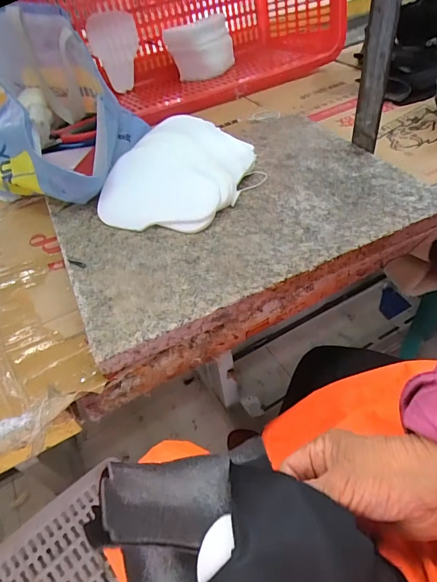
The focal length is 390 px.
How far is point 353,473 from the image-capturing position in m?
0.25

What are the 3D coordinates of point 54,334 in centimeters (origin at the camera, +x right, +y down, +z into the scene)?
(-15.6, 4.1, 36.5)

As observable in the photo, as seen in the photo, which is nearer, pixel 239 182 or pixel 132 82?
pixel 239 182

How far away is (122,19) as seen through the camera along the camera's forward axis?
0.81 metres

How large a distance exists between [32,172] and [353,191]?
0.40m

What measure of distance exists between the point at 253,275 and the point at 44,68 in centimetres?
48.8

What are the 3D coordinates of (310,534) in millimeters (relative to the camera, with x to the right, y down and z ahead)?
(56, 149, 236)

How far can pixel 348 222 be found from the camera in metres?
0.40

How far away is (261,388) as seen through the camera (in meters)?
1.09

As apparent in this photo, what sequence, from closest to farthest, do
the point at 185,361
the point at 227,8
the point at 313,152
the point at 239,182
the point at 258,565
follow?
the point at 258,565, the point at 185,361, the point at 239,182, the point at 313,152, the point at 227,8

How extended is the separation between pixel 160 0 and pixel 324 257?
0.82m

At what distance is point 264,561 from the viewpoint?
23.1 cm

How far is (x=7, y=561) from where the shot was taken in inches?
23.95

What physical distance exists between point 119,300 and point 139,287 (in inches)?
0.89

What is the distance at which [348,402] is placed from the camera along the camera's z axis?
0.48 m

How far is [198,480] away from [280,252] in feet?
0.71

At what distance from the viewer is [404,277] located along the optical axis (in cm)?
67.1

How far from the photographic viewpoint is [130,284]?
0.37 metres

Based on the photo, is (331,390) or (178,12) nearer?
(331,390)

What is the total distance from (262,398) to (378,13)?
0.90 metres

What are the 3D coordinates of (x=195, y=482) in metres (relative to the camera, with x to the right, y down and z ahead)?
(-0.017, 0.139, 0.280)

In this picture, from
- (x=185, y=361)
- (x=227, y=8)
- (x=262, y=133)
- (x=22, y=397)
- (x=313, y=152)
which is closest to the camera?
(x=22, y=397)

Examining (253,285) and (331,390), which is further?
(331,390)
